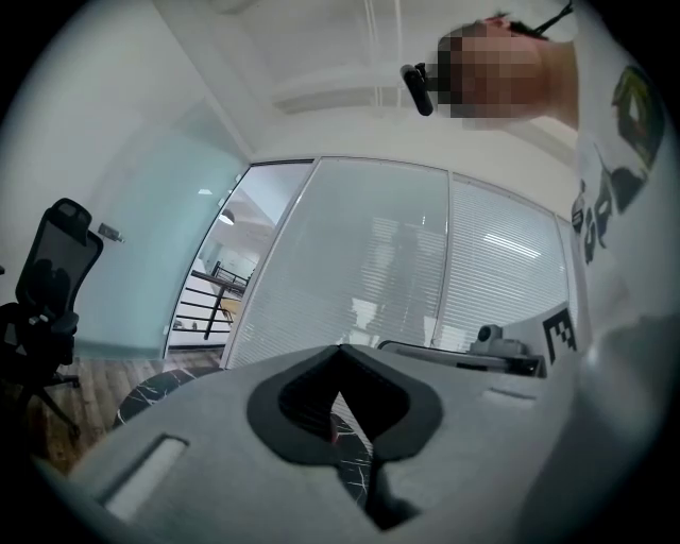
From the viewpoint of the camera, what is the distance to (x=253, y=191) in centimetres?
193.5

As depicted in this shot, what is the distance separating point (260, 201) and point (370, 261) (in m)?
2.032

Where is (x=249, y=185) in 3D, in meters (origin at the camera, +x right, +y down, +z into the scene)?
(-1.218, -1.141, 1.831)

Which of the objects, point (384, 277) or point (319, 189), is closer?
point (384, 277)

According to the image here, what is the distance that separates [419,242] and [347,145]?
1.150m

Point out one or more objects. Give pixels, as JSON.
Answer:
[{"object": "chair", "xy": [48, 309]}]

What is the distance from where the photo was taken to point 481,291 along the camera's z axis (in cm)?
73.2

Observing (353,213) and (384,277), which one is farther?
(353,213)

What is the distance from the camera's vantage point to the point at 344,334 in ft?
2.672

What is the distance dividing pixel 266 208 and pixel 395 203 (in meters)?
2.024

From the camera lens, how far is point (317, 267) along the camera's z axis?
95.9cm

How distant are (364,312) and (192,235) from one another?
169.5cm

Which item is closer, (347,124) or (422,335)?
(422,335)

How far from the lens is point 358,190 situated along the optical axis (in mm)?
1089

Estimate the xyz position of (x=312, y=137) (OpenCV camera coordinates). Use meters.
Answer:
(-0.295, -1.436, 1.426)

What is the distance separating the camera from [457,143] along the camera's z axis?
1.056 m

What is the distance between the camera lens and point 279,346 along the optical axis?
849 mm

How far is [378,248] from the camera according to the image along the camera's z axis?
925mm
